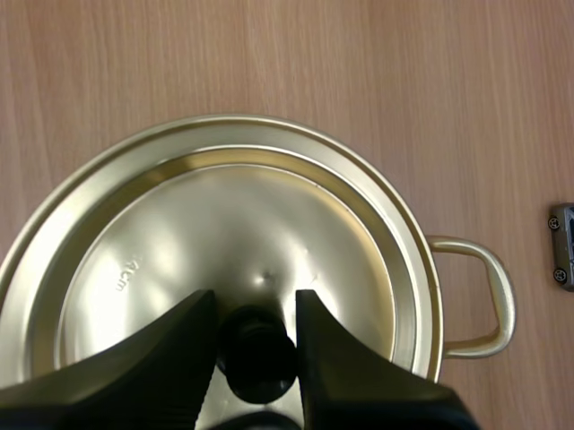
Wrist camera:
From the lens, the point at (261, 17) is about 8.5 inches away.
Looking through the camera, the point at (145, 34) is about 7.7 inches away.
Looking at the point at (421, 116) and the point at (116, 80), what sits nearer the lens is the point at (116, 80).
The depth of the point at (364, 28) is 9.3 inches.
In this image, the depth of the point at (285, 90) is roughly 8.6 inches.
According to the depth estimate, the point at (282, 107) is 8.5 inches from the camera.
